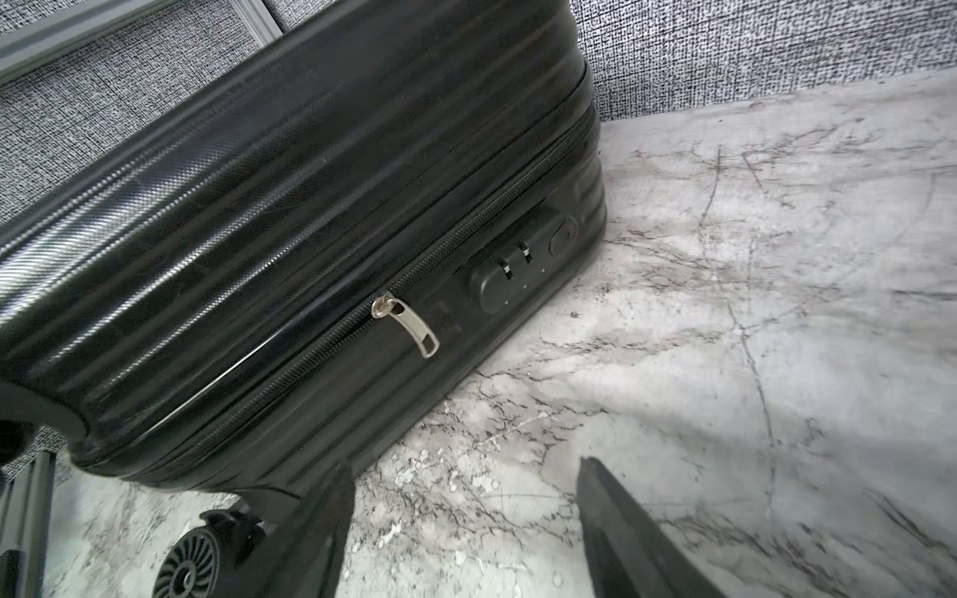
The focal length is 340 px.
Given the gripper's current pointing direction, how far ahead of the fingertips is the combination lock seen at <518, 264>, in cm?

That'd be 12.8 centimeters.

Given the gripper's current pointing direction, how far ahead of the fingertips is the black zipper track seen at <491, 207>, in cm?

That'd be 11.6 centimeters.

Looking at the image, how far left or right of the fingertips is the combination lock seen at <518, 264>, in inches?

From here, 1.2 inches right.

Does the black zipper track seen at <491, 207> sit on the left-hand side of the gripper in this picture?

nope

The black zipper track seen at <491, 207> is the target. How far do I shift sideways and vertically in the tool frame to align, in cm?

Move 1.2 centimeters right and 4.5 centimeters up.

